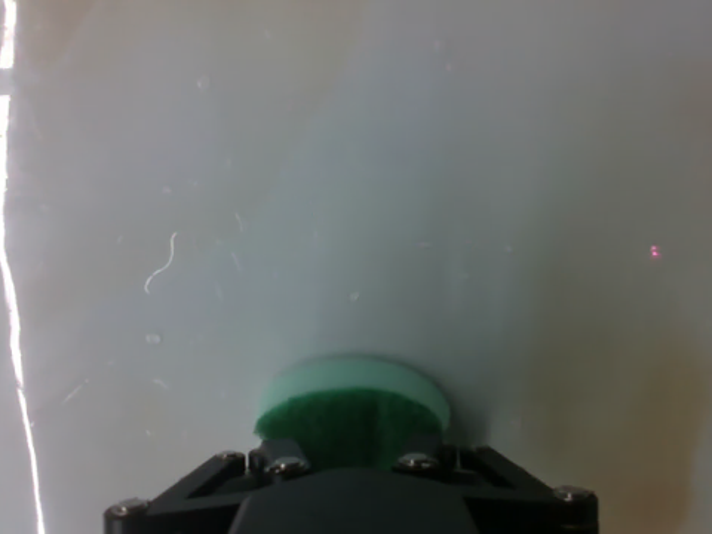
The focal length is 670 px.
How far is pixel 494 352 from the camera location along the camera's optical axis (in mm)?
262

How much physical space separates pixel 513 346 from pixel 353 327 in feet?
0.207

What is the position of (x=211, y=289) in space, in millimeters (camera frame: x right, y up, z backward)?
(-56, -9, -259)

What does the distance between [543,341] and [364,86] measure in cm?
11.9

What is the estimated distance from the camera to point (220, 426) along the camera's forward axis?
0.268 m

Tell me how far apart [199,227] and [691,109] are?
0.188m

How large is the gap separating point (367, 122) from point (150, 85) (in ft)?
0.264

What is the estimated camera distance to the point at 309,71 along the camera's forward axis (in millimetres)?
245

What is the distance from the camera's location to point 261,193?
0.253m

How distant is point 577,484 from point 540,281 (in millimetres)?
85

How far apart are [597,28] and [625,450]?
16.2cm

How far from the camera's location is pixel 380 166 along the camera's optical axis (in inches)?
9.85

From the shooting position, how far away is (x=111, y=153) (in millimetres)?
251

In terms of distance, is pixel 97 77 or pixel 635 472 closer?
pixel 97 77

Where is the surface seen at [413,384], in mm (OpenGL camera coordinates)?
(22, -45, -254)

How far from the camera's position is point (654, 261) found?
0.836 ft

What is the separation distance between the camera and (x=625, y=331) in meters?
0.259

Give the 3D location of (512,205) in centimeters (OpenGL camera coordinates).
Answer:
(5.9, 2.3, -25.2)

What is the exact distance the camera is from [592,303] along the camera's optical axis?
0.846ft
